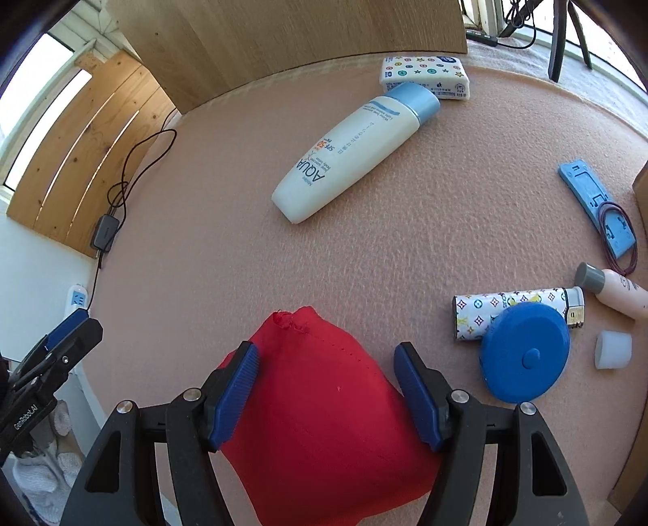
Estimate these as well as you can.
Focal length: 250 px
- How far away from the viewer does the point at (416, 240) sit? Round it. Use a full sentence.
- The depth of the point at (416, 240) is 13 centimetres.
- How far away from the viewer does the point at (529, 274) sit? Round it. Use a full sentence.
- The depth of the point at (529, 274) is 10 centimetres.
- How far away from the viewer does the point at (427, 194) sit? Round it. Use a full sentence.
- The depth of the point at (427, 194) is 14 centimetres.
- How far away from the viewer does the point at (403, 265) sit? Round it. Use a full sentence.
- The depth of the point at (403, 265) is 13 centimetres.
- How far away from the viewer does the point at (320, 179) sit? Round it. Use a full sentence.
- The depth of the point at (320, 179) is 14 centimetres.
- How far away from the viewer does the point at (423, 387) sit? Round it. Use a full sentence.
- The depth of the point at (423, 387) is 8 centimetres.
